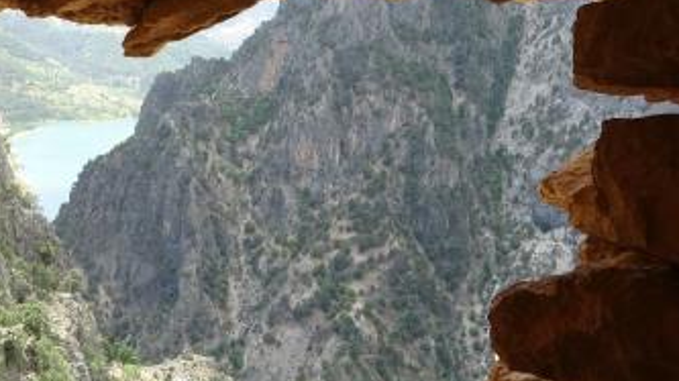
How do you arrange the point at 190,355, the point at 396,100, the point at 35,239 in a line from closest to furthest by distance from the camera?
the point at 35,239
the point at 190,355
the point at 396,100

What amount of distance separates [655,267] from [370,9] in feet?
194

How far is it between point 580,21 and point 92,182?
63.4m

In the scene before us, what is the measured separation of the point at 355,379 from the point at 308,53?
826 inches

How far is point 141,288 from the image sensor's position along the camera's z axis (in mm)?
58646

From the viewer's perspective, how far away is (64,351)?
2992 centimetres

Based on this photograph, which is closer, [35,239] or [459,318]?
[35,239]

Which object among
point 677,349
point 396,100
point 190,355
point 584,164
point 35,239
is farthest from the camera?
point 396,100

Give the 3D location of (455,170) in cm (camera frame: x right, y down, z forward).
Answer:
(602, -106, 5541)

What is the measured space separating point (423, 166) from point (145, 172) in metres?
16.4

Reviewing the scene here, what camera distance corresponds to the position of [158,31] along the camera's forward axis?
2916 mm

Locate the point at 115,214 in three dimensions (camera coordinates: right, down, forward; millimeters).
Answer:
(-13673, 1487, 62211)

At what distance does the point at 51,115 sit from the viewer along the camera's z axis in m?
51.2

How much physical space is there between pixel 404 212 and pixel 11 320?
1189 inches

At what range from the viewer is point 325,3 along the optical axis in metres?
61.6

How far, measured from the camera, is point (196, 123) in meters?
59.6

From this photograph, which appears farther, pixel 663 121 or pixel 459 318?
pixel 459 318

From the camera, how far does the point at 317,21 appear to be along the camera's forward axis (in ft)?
197

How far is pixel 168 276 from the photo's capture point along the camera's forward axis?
5800cm

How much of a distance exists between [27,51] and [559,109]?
2770cm

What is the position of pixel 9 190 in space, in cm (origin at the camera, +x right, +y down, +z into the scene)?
(-1274, -1, 3894)

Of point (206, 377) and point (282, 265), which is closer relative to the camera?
point (206, 377)

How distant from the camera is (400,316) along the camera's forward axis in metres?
49.3
